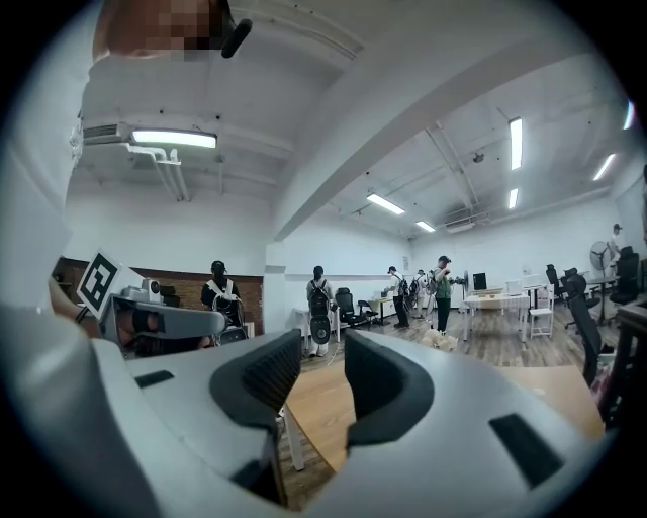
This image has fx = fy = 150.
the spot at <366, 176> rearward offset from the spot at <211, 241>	0.43 meters
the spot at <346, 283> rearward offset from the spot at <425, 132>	2.17 meters
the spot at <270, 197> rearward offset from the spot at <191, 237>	0.84 meters
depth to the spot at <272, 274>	2.85 meters
